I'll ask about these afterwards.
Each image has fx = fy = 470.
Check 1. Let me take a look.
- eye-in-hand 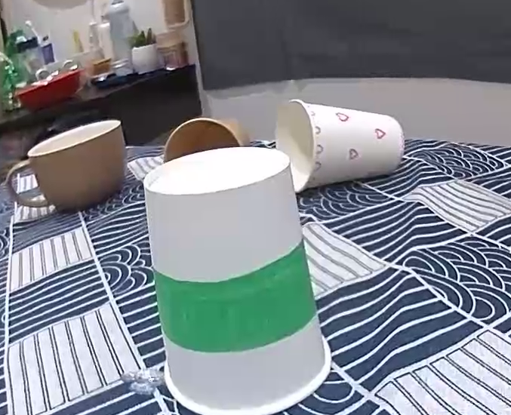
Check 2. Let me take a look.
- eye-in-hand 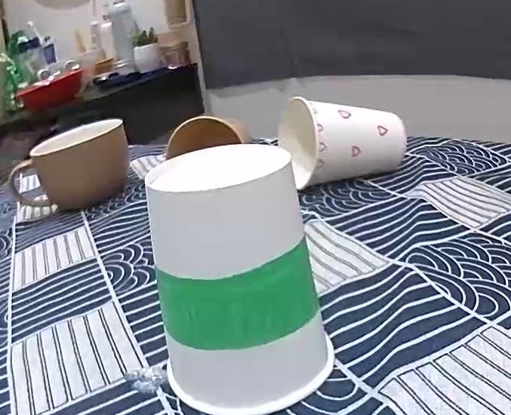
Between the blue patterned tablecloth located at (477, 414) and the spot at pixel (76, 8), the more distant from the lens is the spot at pixel (76, 8).
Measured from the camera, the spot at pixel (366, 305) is 0.226m away.
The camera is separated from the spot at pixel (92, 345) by 0.232m.
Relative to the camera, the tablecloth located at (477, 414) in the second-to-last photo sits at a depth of 0.150m.
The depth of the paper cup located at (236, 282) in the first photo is 0.155m.
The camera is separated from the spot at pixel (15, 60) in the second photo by 1.219m.
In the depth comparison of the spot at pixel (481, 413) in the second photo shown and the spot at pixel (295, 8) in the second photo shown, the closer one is the spot at pixel (481, 413) in the second photo shown.
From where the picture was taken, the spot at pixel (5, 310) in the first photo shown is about 0.287m away.
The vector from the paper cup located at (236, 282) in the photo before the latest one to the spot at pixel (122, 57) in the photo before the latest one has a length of 1.144m.
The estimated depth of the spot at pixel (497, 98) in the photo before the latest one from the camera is 0.868m.
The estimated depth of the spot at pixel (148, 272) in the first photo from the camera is 0.297m.
